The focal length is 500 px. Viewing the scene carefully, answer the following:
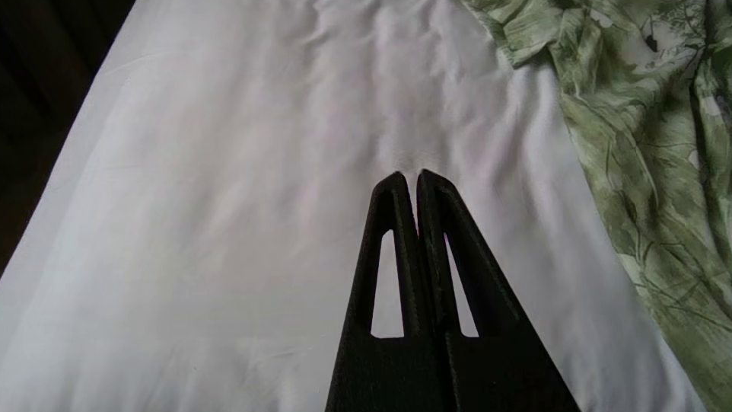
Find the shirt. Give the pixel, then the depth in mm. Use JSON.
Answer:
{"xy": [718, 159], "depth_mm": 411}

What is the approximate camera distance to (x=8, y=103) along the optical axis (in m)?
1.302

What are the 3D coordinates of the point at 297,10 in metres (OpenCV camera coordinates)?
(-0.082, -0.228, 0.572)

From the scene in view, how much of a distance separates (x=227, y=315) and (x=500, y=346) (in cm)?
27.8

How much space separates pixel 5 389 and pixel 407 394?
332mm

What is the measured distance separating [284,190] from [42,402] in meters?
0.211

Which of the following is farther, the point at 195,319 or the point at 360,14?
the point at 360,14

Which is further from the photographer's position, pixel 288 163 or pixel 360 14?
pixel 360 14

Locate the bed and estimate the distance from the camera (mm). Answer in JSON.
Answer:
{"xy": [224, 180], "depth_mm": 398}

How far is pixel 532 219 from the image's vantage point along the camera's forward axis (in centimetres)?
39.0

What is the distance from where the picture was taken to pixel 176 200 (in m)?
0.380

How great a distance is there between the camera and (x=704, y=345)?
0.315 meters

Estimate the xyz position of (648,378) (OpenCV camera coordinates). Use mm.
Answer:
(186, 114, 321)

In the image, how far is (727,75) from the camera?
18.92 inches

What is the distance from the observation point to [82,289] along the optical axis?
328mm

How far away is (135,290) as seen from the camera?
0.332 m

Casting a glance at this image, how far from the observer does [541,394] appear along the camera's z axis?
0.241ft

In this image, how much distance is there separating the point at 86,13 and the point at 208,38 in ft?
4.128

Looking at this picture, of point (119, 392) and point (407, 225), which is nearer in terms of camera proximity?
point (407, 225)
